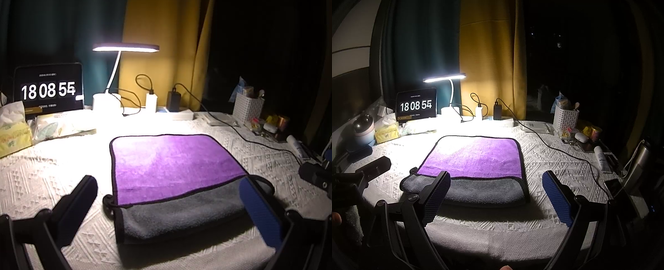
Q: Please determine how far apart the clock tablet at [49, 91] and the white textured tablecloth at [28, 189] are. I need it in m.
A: 0.34 m
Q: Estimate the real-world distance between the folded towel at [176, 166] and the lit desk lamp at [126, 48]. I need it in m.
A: 0.28 m
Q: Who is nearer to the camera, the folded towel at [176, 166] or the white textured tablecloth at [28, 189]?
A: the white textured tablecloth
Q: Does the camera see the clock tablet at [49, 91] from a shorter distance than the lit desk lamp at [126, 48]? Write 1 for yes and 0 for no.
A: 0
